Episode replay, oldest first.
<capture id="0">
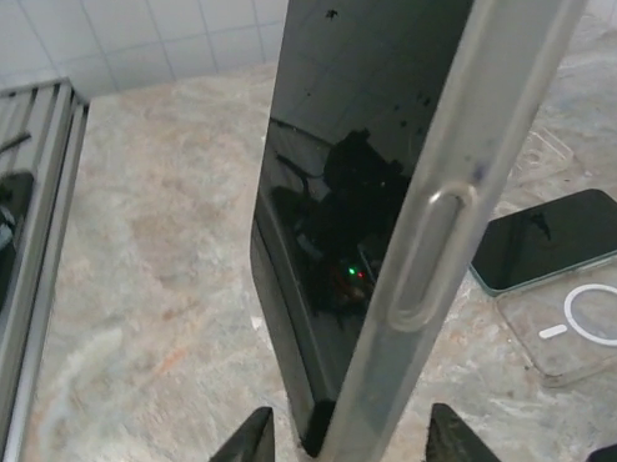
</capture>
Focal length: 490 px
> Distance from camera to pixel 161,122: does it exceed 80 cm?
no
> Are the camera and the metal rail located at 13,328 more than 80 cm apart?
no
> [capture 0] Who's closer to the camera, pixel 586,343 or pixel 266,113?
pixel 586,343
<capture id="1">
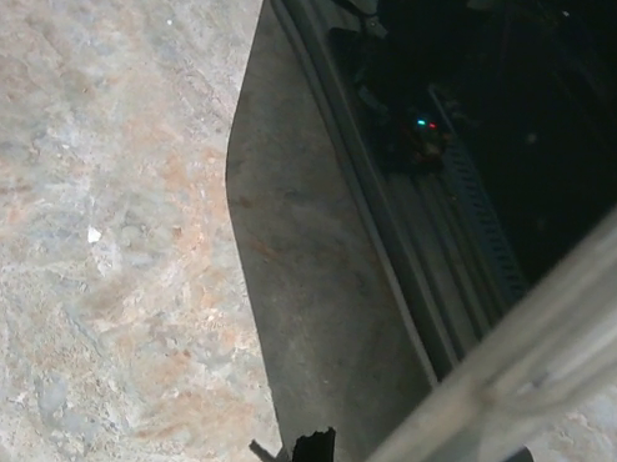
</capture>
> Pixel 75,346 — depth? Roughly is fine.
around 30 cm
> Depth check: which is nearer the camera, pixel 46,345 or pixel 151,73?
pixel 46,345
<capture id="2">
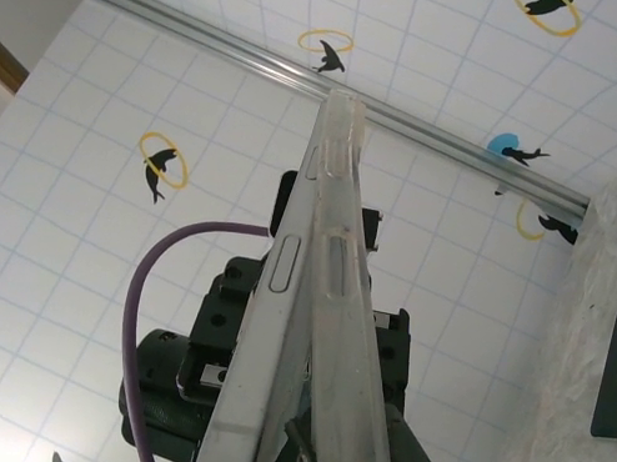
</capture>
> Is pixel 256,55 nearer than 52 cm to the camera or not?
no
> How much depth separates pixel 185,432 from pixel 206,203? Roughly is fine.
around 54 cm
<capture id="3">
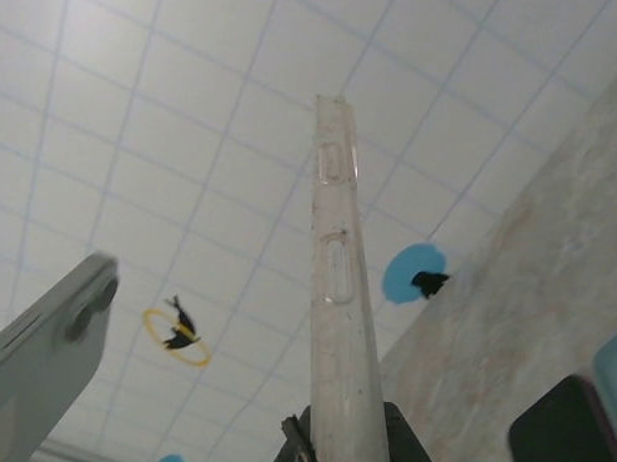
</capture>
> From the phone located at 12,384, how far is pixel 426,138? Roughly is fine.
around 40 cm
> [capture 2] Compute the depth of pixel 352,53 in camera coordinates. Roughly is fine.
around 76 cm
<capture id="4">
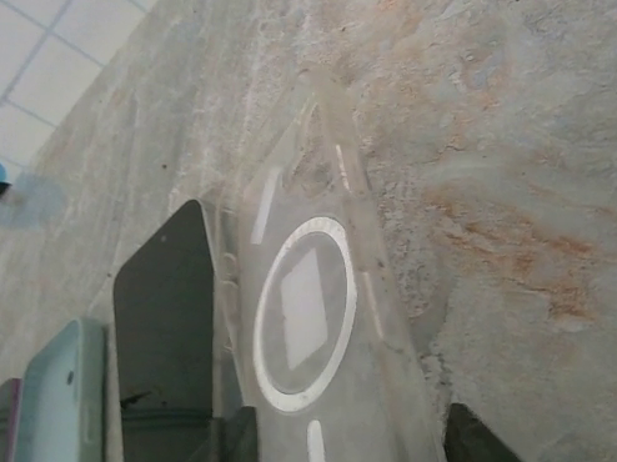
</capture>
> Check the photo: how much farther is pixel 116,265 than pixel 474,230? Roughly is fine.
around 14 cm
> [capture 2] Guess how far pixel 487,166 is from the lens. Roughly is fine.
around 81 cm
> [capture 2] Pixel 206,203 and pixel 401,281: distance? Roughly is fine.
around 34 cm
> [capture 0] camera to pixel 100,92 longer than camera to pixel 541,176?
yes
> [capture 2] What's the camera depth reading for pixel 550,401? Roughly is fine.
around 59 cm
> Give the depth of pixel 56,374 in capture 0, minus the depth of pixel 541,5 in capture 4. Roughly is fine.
23 cm
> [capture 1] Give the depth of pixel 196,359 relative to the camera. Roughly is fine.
around 32 cm
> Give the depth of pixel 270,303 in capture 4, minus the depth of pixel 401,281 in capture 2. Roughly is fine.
-62 cm
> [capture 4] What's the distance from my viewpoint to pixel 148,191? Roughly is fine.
around 27 cm
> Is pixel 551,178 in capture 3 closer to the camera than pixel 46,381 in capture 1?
no
